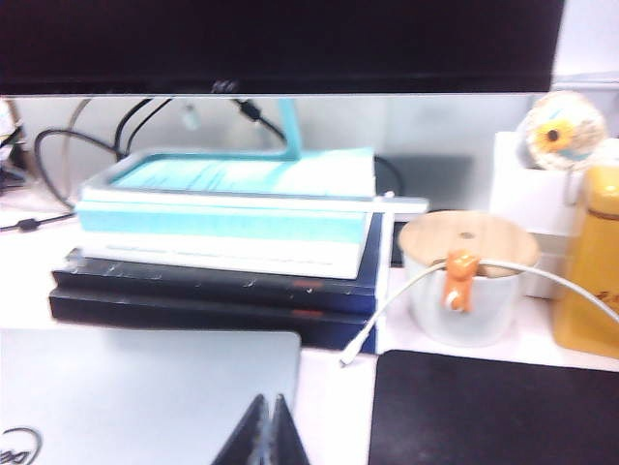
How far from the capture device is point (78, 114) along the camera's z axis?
0.598 metres

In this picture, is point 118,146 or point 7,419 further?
point 118,146

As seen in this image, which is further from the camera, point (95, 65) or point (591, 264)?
point (95, 65)

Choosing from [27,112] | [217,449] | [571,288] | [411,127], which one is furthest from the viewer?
[27,112]

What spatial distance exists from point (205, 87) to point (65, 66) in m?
0.129

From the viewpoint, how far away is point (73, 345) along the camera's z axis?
0.340 metres

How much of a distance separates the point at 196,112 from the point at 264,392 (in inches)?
12.75

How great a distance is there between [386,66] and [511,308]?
213 mm

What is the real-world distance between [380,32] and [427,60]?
4.2 cm

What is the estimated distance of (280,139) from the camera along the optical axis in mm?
505

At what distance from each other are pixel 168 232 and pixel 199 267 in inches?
1.62

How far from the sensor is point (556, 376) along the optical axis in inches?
12.57

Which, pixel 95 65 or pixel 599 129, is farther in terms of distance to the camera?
pixel 95 65

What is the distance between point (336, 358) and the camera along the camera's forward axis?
0.344 metres

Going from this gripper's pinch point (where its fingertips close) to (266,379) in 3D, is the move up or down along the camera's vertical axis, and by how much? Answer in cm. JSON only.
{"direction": "down", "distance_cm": 6.6}

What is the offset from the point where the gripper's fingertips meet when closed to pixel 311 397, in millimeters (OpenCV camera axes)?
(7, 80, 214)

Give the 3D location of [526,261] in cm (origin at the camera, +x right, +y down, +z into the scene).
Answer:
(15.2, 2.2, 31.7)

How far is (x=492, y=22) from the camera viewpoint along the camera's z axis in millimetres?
330

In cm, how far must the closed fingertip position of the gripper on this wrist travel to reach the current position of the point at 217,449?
19.4

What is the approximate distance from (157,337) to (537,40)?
1.208 feet

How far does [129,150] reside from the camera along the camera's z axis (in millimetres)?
575

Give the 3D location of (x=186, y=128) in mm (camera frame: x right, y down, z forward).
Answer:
(-159, -127, 545)

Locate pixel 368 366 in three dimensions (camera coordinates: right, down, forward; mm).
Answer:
(40, 103, 335)

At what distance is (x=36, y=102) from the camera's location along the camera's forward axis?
1.994 feet

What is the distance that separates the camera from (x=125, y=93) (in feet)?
1.300

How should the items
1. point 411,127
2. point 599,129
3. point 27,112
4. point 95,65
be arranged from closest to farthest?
point 599,129 → point 95,65 → point 411,127 → point 27,112

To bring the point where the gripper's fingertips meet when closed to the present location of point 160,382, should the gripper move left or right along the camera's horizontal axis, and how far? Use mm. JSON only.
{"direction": "left", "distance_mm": 98}
